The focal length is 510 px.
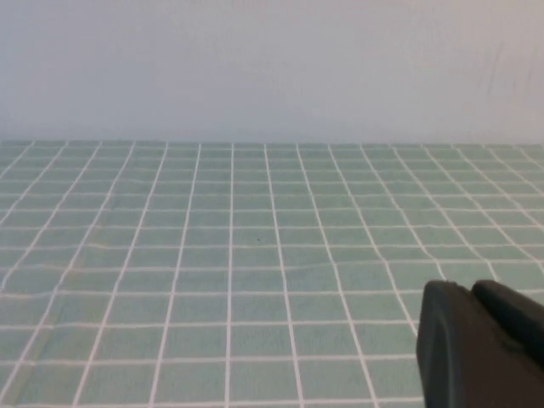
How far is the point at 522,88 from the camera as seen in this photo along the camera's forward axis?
764 millimetres

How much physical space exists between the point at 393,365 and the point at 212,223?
253 millimetres

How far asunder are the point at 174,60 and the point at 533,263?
1.650ft

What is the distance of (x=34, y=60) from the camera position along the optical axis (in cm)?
69.5

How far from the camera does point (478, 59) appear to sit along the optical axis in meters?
0.737

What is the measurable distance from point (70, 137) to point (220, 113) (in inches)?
8.68

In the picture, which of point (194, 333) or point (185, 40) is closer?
point (194, 333)

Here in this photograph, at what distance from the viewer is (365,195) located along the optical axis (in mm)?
614

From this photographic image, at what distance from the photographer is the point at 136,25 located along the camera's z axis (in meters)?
0.677

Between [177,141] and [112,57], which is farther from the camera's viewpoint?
[177,141]

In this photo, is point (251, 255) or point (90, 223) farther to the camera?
point (90, 223)

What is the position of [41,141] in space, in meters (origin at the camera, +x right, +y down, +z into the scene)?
(-0.332, -0.102, 0.755)

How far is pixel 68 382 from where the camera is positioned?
0.340m

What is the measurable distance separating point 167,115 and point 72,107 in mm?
130

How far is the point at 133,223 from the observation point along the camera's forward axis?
0.539 meters

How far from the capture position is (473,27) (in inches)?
28.13

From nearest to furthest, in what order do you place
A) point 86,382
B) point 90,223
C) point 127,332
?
1. point 86,382
2. point 127,332
3. point 90,223

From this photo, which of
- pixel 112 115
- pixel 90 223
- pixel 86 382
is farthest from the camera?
pixel 112 115

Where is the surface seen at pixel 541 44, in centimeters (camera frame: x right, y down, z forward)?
(38.8, -23.8, 73.6)

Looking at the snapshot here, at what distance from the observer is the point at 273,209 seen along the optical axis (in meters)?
0.576

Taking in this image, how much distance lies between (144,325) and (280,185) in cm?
29.0

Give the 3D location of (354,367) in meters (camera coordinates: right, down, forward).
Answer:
(0.059, 0.108, 0.357)

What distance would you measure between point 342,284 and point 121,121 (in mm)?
448
